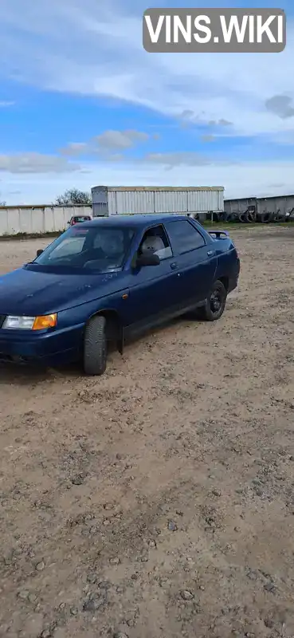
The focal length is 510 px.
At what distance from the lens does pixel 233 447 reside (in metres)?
3.59

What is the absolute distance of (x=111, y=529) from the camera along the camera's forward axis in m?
2.73

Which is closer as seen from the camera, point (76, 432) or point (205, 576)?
point (205, 576)

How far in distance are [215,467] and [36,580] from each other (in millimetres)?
1391

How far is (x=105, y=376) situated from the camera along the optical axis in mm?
5059

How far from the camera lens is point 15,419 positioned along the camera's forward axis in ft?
13.5

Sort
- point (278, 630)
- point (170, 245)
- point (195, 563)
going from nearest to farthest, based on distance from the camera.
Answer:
point (278, 630)
point (195, 563)
point (170, 245)

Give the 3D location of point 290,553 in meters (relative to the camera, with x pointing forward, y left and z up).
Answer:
(2.54, -0.72, -1.17)

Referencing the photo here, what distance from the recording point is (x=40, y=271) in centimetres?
565

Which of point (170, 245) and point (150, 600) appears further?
point (170, 245)

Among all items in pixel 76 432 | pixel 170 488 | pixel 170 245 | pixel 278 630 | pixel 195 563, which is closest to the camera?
pixel 278 630

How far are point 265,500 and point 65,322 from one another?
2.41 metres

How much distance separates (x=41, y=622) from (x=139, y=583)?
0.46 meters

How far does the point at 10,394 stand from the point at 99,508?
2023 mm

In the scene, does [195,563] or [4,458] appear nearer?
[195,563]

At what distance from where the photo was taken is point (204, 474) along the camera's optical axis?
3.26m

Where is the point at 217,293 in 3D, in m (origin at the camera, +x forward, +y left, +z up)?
(7.22, -1.00, 0.36)

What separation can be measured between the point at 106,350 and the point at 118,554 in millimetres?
2690

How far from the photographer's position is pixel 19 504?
9.75 feet

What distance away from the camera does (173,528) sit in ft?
8.98

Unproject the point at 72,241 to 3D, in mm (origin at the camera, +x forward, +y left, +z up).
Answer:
(6133, 897, 941)

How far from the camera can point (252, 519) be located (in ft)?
9.21

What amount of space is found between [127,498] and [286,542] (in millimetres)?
933
